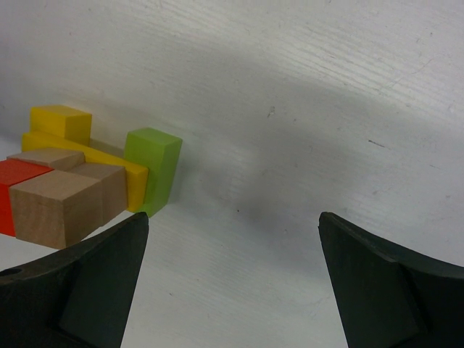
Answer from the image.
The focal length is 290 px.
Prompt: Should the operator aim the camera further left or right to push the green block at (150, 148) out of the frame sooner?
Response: Right.

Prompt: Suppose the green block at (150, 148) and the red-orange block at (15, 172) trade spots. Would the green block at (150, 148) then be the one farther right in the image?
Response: No.

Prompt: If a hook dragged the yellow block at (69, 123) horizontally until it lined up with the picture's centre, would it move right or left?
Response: Right.

